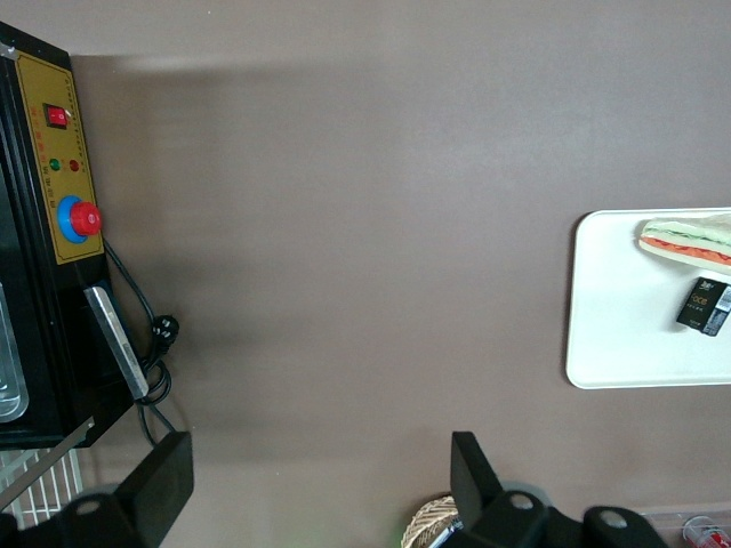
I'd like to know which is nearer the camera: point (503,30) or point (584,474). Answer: Point (503,30)
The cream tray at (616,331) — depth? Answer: About 0.627m
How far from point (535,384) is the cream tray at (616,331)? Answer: About 0.136m
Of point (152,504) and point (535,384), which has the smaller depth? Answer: Point (152,504)
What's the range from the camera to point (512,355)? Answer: About 0.636m
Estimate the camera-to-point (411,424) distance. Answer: About 0.658m
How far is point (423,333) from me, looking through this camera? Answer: About 0.627m
